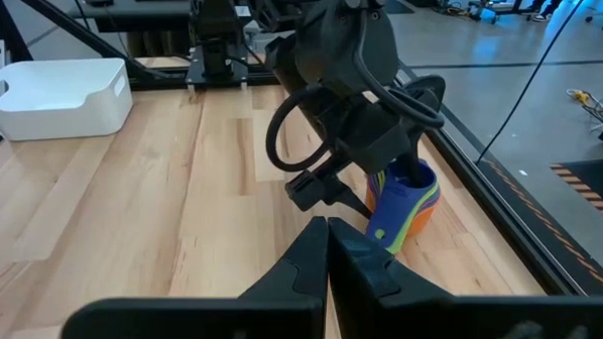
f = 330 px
Where along the depth axis is the surface at (549, 122), counting from the camera?
A) 354 cm B) 224 cm
Answer: B
What's the distance to the basket located at (61, 90) from the camera position?
A) 58 cm B) 243 cm C) 119 cm D) 498 cm
Answer: A
Does the camera see the measuring cups located at (402, 207) from a shorter distance than the surface at (135, 89)?
A) Yes B) No
Answer: A
how far away is the surface at (208, 61) from the camera in this shot
A) 66 cm B) 7 cm C) 31 cm D) 15 cm
Answer: A
i need the depth for the surface at (2, 73)
A) 54 cm B) 85 cm C) 133 cm
Answer: A
What distance is the surface at (255, 87) from the camera at?
A) 33 cm B) 48 cm C) 23 cm D) 69 cm
Answer: D
Judge whether the surface at (167, 260) lies more than 70 cm away from the camera.
A) No B) Yes
Answer: A
I want to know how far the surface at (541, 125) is from the camera.
A) 959 cm B) 461 cm C) 107 cm D) 222 cm
Answer: D
